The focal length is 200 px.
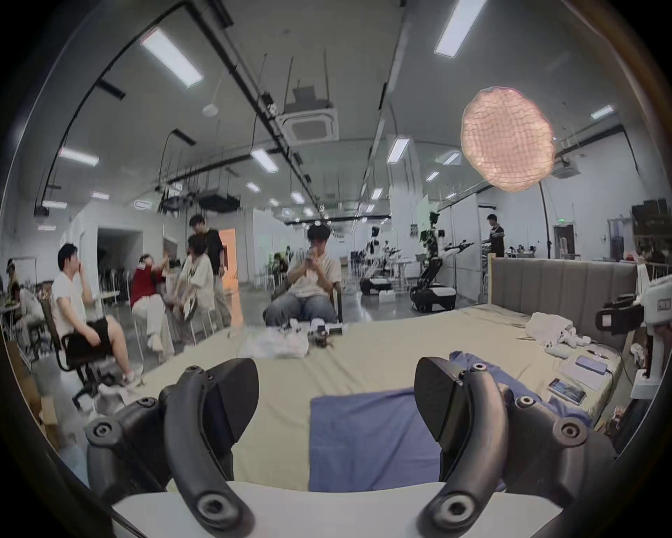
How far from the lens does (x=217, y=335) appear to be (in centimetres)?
107.8

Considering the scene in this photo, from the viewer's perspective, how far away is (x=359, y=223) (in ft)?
25.87

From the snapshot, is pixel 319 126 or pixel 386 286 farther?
pixel 386 286

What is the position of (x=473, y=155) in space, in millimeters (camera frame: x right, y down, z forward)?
(1177, -979, 1252)

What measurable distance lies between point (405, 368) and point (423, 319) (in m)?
0.61

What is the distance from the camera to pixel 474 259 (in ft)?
8.94

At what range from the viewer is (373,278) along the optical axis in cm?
446.4

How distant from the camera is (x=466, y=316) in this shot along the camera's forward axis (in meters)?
1.09

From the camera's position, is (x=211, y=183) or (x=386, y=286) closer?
(x=386, y=286)

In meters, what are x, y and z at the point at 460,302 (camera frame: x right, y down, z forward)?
(2.124, 0.560, 2.945)

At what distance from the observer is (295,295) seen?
1660mm

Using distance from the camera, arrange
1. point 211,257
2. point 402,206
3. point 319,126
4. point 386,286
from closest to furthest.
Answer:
1. point 211,257
2. point 319,126
3. point 386,286
4. point 402,206

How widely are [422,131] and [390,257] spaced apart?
4.82m

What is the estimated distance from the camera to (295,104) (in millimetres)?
2610

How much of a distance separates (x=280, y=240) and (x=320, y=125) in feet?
18.22

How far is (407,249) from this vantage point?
229.41 inches

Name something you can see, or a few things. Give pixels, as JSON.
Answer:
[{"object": "phone", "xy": [567, 390]}, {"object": "green illuminated sign", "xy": [562, 219]}]

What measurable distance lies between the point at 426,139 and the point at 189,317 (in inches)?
320.28
